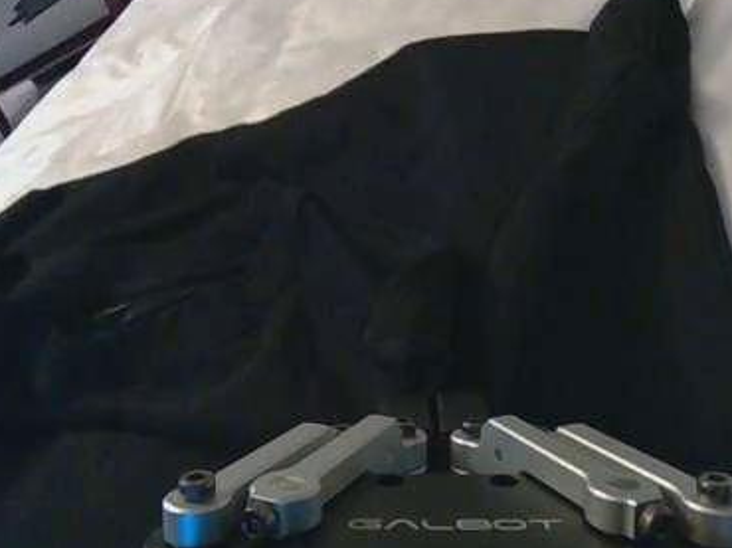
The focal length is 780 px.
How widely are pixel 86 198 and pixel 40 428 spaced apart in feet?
0.537

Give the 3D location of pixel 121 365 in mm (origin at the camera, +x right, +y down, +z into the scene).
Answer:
(-113, 42, 366)

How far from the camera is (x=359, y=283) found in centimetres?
32.5

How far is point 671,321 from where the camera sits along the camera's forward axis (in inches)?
9.40

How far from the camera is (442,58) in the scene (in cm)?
39.4

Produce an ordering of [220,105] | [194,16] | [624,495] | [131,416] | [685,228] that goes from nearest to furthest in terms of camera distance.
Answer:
1. [624,495]
2. [685,228]
3. [131,416]
4. [220,105]
5. [194,16]

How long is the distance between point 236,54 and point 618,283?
0.469m

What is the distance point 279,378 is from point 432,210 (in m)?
0.097

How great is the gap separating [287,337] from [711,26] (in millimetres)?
226

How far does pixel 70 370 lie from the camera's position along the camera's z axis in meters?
0.369

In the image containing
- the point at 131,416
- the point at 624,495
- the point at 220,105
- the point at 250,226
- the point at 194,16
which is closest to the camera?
the point at 624,495

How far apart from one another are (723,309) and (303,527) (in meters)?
0.161

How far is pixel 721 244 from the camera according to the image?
0.818 ft

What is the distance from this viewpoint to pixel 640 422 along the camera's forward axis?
22.3 cm

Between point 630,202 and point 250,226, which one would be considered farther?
point 250,226

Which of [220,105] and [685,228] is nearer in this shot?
[685,228]

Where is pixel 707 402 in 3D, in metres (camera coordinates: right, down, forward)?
(0.097, 0.036, 0.219)

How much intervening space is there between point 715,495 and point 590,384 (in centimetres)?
10.5

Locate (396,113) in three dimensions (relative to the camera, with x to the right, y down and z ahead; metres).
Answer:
(0.016, -0.082, 0.393)

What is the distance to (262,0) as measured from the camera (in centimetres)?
68.7

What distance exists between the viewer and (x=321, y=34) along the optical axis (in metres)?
0.594

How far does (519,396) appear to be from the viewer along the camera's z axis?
23.2cm
